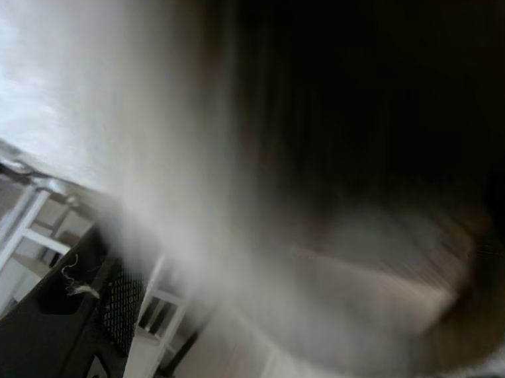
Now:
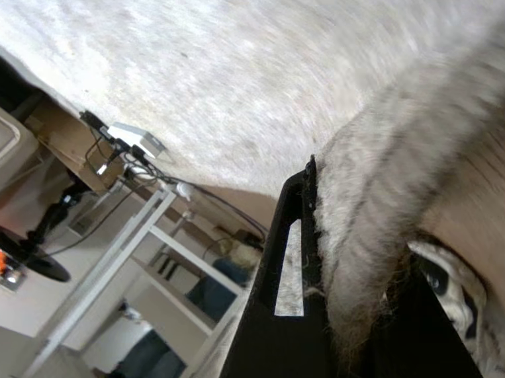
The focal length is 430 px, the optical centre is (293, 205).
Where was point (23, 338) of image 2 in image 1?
out of view
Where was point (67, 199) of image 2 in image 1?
out of view
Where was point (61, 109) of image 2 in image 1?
out of view
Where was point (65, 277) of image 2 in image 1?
out of view
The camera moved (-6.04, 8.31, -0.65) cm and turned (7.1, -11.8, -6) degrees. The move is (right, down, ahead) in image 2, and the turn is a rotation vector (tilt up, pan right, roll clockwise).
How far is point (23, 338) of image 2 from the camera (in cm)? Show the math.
Match in image 1: out of view, so can't triangulate
Depth ≈ 142.1 cm
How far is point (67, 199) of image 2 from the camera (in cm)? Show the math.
Match in image 1: out of view, so can't triangulate
Depth ≈ 179.6 cm
